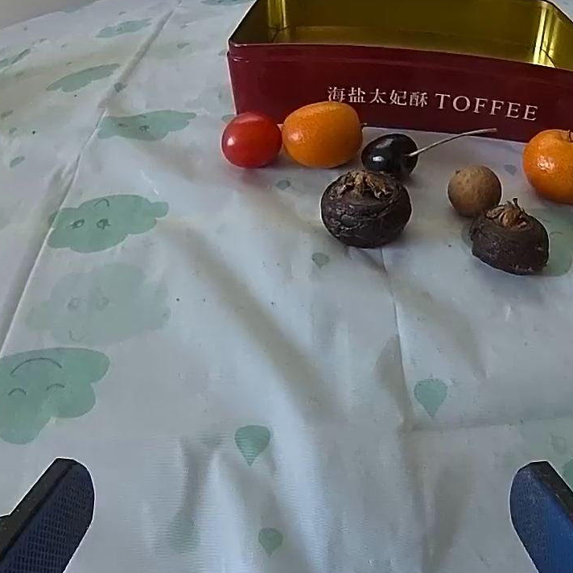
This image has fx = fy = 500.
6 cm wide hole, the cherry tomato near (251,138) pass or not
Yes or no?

yes

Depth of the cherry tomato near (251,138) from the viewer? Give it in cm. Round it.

24 cm

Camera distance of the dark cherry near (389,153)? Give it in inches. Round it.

9 in

